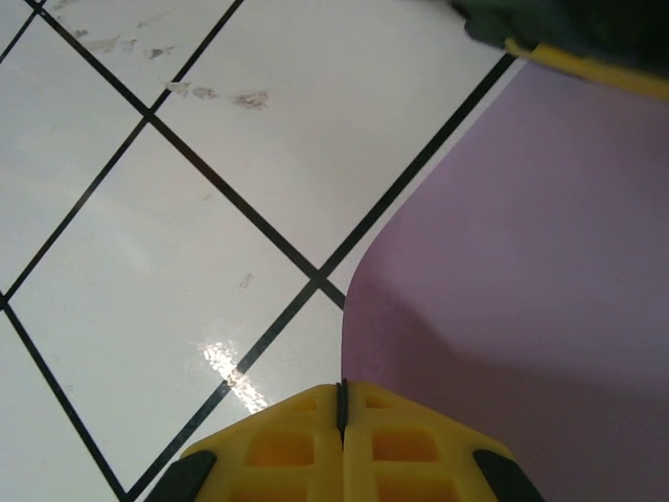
What's the camera depth reading for the surface at column 141, row 459? A rough figure will do. about 14 cm
For this image, determine the depth of the surface at column 88, row 327. A rough figure will do. about 16 cm
I want to know how far the surface at column 654, row 222 is from the surface at column 556, row 471. A rough figure will do. about 6 cm
how far is the surface at column 626, row 384 from the surface at column 376, row 18 in real life
A rough figure will do. about 13 cm
